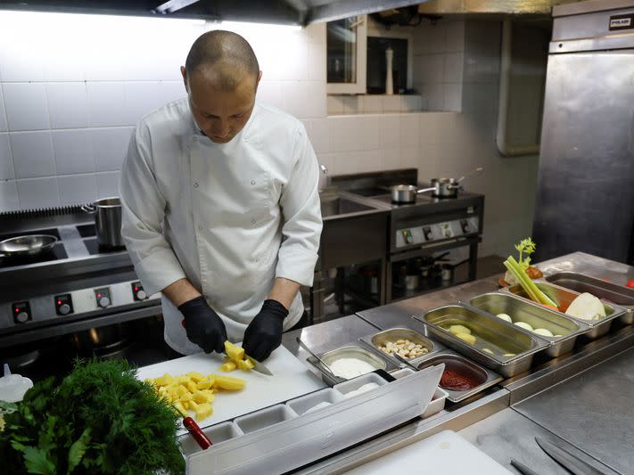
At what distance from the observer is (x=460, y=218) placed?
3.50 metres

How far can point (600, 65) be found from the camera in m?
3.03

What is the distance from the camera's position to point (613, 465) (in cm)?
107

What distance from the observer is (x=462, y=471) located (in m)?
1.04

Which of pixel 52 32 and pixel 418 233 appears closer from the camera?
pixel 52 32

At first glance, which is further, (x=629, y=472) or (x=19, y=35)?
(x=19, y=35)

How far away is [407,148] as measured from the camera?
3949 mm

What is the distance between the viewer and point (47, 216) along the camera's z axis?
2763mm

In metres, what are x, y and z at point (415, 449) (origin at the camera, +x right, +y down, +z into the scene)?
(0.21, 0.45, 1.11)

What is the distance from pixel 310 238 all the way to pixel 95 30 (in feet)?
5.97

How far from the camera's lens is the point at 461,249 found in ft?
14.3

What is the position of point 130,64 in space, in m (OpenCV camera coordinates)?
(-0.99, -0.92, 2.82)

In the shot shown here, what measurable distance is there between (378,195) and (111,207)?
188 cm

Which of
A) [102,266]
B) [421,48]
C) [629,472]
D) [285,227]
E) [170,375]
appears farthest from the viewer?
[421,48]

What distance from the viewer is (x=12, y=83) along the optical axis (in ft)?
8.49

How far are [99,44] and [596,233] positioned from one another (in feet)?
9.99

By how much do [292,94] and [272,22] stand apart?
0.48 m

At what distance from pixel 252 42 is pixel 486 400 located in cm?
256

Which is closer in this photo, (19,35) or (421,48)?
(19,35)

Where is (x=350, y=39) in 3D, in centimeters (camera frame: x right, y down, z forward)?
(24, -141, 374)

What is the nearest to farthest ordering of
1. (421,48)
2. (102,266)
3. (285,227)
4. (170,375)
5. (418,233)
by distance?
(170,375), (285,227), (102,266), (418,233), (421,48)

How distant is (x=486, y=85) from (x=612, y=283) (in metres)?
2.81

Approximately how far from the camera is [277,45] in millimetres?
3209
